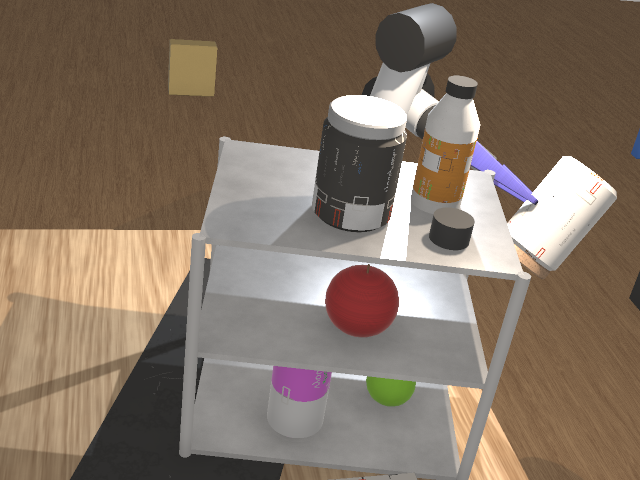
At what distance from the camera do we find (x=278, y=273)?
1.024 metres

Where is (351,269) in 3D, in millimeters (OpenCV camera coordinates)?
(34, 32, 920)

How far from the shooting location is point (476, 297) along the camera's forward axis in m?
2.466

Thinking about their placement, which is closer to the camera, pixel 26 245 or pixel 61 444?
pixel 61 444

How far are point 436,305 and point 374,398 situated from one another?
5.49 inches

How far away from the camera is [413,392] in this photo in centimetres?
104.5

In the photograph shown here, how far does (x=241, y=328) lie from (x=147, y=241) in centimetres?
44.1

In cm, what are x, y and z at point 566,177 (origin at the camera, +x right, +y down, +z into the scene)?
(31.2, -7.9, 108.2)

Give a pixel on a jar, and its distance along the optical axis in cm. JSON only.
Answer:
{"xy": [359, 163], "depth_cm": 80.7}

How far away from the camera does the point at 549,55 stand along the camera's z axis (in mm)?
4515

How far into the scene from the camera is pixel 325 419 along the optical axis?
3.354ft

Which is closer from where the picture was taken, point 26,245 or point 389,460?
point 389,460

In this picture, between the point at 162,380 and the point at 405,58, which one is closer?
the point at 162,380

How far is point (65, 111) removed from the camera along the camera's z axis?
317.0 centimetres

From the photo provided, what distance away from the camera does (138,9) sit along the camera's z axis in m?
4.287

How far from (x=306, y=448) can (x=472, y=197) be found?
341 mm

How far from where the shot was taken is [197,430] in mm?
980

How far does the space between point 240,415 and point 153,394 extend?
11.1 cm
